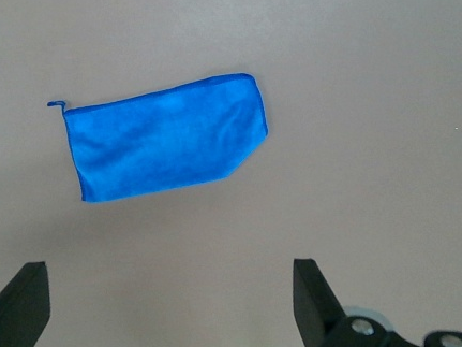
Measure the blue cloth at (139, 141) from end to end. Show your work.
True size ≈ 29.4 cm
Edge pixels: (72, 152), (265, 122)
Size in pixels = √((265 - 72)² + (152 - 122)²) = 195 px
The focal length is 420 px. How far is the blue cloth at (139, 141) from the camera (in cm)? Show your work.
Distance from the camera = focal length · true size / size in pixels = 420 · 29.4 / 195 = 63.3 cm
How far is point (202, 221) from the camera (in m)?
0.65
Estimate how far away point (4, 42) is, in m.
0.61
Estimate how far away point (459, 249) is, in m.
0.65
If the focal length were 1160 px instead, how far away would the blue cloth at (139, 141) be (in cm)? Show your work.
Distance from the camera = focal length · true size / size in pixels = 1160 · 29.4 / 195 = 174.9 cm
